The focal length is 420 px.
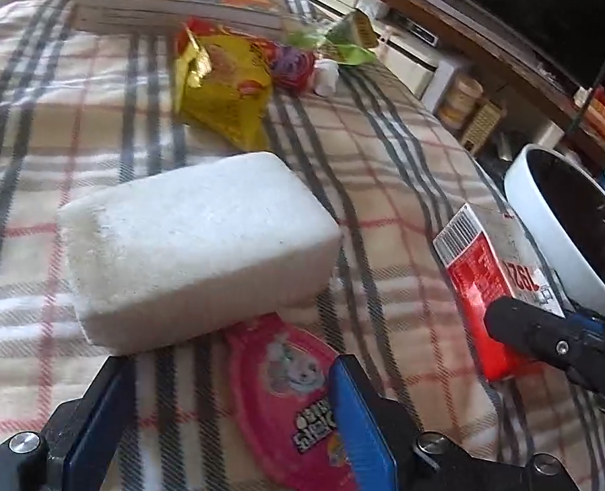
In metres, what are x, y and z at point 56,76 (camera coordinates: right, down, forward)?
(-0.140, -0.103, 0.200)

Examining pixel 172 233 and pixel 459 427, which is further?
pixel 459 427

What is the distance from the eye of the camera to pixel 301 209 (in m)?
0.13

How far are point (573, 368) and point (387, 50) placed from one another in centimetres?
116.7

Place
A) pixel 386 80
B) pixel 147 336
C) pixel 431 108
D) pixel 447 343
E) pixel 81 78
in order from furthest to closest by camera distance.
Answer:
pixel 431 108 > pixel 386 80 > pixel 81 78 > pixel 447 343 > pixel 147 336

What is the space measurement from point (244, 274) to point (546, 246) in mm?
234

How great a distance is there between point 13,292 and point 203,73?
0.397 feet

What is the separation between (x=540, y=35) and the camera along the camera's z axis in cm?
99.8

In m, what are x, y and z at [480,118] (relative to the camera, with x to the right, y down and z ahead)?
(0.544, -0.373, 1.130)

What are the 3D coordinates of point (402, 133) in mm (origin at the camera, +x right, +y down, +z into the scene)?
(71, -76, 275)

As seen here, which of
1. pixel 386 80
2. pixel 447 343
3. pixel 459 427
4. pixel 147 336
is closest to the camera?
pixel 147 336

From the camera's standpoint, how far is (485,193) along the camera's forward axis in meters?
0.27

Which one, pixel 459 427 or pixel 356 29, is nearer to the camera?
pixel 459 427

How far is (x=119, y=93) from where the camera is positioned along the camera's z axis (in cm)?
19.8

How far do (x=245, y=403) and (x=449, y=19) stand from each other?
120.6cm

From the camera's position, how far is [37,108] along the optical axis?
16.8cm

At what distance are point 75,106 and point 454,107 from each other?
1.16 meters

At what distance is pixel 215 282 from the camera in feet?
0.36

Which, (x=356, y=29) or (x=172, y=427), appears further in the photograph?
(x=356, y=29)

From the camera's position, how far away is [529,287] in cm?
17.9

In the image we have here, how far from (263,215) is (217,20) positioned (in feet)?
0.73

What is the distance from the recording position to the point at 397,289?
7.32 inches

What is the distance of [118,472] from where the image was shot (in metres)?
0.10
